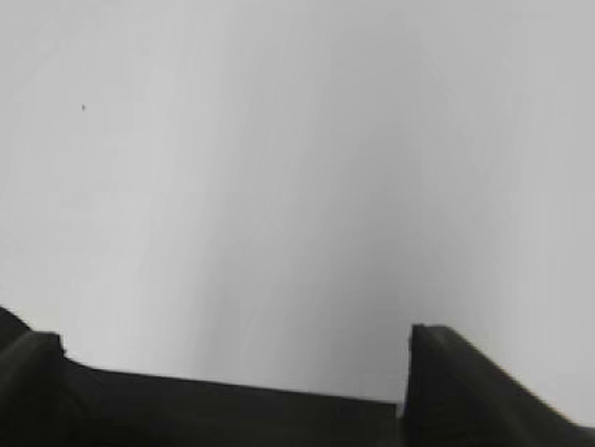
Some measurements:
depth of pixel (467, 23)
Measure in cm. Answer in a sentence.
From where the picture was taken, pixel (467, 23) is about 33.7 centimeters away.
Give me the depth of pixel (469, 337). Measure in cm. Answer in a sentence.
The range from the camera to pixel (469, 337) is 30.6 centimeters.
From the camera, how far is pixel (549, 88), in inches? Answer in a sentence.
Looking through the camera, pixel (549, 88) is about 13.1 inches away.
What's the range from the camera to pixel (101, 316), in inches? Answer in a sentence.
Pixel (101, 316) lies at roughly 11.7 inches from the camera.
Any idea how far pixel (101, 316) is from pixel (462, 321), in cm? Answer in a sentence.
The distance separating pixel (101, 316) and pixel (462, 321) is roughly 15.7 centimeters.
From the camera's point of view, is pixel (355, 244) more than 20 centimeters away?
yes
